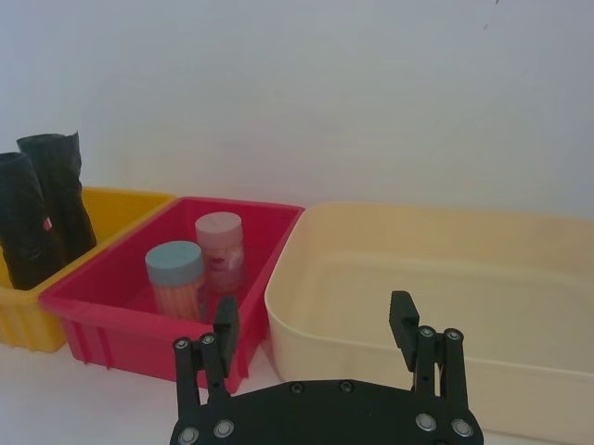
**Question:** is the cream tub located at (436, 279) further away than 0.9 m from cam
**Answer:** No.

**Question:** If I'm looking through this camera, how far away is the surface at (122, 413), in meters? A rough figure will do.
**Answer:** 0.28 m or so.

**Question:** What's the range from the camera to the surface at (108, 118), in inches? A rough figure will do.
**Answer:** The depth is 23 in.

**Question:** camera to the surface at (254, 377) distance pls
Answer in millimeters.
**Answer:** Maybe 313 mm.

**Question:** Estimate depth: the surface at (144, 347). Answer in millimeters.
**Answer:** 292 mm or so.

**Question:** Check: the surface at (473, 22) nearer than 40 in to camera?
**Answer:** Yes.

